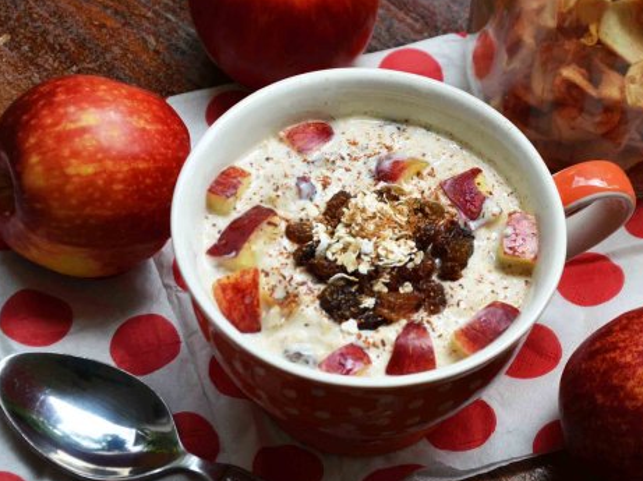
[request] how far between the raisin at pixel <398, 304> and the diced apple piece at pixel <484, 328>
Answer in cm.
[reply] 2.7 centimetres.
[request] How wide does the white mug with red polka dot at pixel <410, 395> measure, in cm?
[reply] 11.7 centimetres.
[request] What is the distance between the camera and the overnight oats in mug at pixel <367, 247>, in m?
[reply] 0.556 metres.
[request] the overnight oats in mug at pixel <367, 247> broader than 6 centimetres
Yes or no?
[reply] Yes.
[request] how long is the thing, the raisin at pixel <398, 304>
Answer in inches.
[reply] 0.6 inches.
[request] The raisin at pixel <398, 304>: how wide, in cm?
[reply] 0.8 centimetres.
